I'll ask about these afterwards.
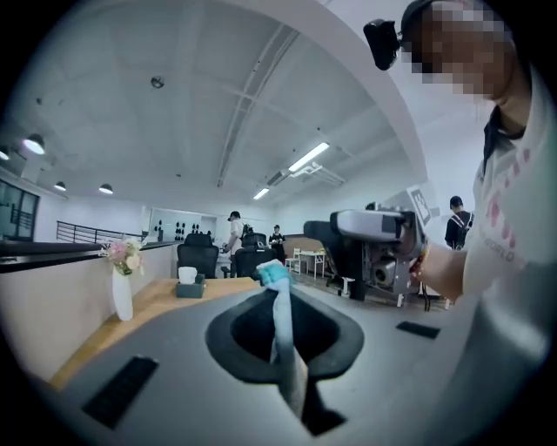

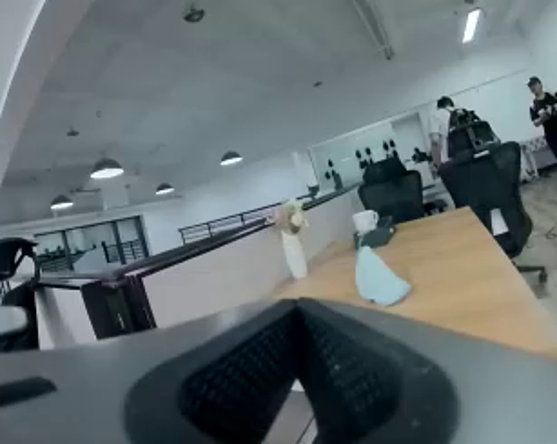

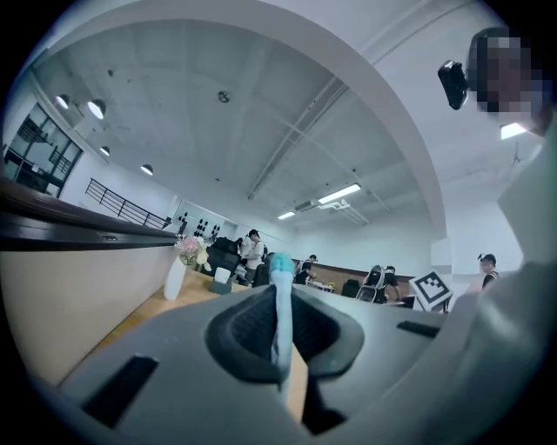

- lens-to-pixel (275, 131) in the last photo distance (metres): 2.46
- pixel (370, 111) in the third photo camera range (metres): 1.41
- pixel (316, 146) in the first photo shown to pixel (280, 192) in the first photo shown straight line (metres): 2.94
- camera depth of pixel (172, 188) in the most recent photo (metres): 4.28
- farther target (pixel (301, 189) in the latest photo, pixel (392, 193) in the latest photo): pixel (301, 189) in the latest photo
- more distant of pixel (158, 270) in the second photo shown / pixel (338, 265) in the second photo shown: pixel (338, 265) in the second photo shown
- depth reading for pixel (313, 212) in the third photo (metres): 4.59
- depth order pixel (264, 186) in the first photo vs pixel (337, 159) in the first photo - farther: pixel (264, 186) in the first photo
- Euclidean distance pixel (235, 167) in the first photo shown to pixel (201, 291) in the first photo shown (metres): 4.05
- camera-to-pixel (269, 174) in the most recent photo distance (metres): 3.68
